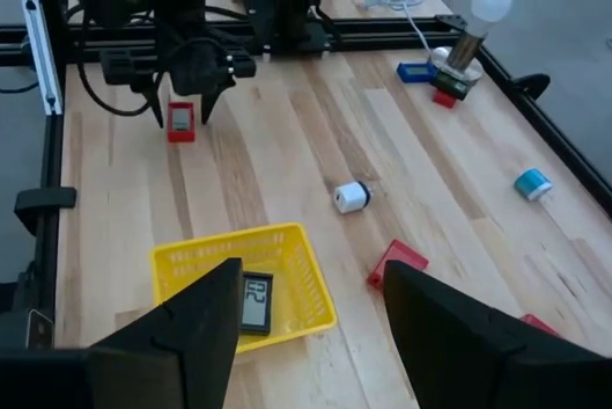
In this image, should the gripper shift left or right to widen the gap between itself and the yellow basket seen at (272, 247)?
right
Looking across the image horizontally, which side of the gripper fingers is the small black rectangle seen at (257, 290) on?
left
